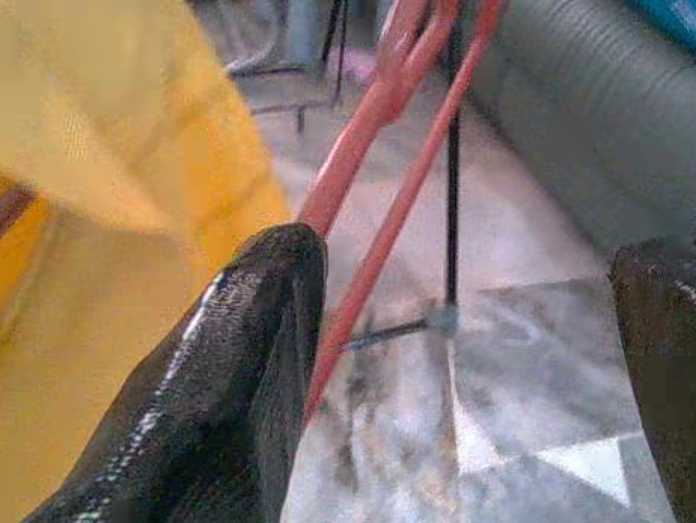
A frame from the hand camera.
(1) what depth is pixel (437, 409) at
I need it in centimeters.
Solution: approx. 93.8 centimeters
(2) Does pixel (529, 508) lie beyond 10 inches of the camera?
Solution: yes
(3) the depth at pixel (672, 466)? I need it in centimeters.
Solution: approx. 7.7 centimeters
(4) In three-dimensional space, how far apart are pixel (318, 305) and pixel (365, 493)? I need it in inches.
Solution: approx. 32.2 inches
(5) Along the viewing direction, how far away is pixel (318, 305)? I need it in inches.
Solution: approx. 3.7 inches
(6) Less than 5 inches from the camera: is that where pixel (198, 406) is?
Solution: yes
